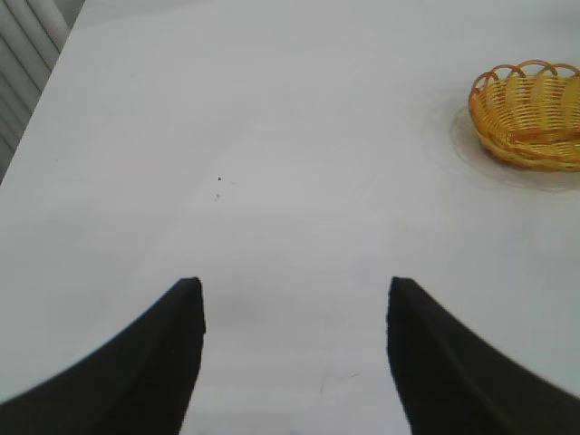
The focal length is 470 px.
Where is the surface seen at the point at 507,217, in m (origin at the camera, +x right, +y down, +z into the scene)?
(0.174, 0.010, 0.388)

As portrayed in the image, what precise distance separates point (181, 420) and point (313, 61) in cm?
44.7

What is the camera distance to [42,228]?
0.386m

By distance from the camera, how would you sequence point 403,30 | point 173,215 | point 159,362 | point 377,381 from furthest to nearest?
point 403,30
point 173,215
point 377,381
point 159,362

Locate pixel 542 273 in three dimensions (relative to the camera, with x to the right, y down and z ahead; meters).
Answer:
(0.188, 0.052, 0.361)

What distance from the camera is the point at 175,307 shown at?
0.101m

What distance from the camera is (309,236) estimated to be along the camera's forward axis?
0.380 meters

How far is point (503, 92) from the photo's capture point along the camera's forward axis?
433 millimetres

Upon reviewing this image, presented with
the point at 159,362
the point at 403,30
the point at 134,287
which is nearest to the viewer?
the point at 159,362

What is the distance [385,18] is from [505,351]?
1.261ft

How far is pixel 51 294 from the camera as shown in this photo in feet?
1.163

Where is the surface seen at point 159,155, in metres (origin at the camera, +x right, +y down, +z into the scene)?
(-0.124, -0.045, 0.429)

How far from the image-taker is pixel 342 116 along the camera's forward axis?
45.5 centimetres

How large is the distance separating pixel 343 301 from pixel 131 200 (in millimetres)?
198

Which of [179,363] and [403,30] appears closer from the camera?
[179,363]

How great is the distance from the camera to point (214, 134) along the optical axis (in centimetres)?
44.3

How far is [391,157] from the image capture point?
42.6 cm

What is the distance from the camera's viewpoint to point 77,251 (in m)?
0.374

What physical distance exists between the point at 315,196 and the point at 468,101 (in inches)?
7.50

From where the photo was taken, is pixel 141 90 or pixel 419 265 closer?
pixel 419 265

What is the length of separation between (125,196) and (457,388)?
0.371 m

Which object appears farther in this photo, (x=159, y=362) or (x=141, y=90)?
(x=141, y=90)

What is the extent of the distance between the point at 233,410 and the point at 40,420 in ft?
0.893
